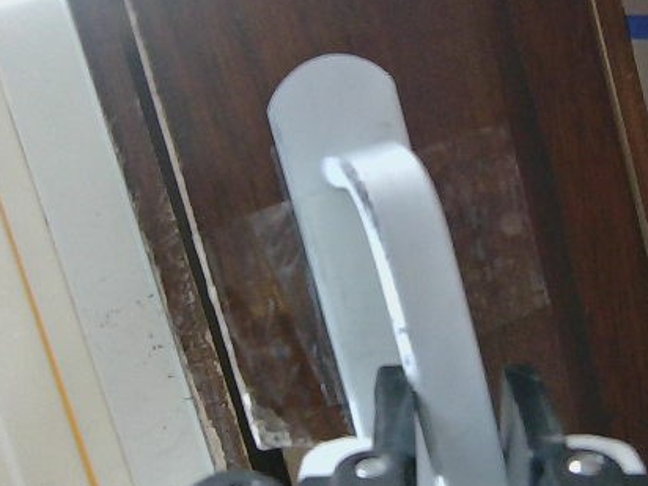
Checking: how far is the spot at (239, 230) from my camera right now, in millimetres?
approximately 162 millimetres
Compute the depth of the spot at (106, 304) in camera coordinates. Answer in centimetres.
approximately 26.0 centimetres
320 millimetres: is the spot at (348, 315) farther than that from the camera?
nope
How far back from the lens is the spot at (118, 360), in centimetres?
approximately 26.2 centimetres
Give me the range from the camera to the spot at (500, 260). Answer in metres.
approximately 0.173 metres
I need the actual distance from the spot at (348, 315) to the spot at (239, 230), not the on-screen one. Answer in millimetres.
approximately 30 millimetres
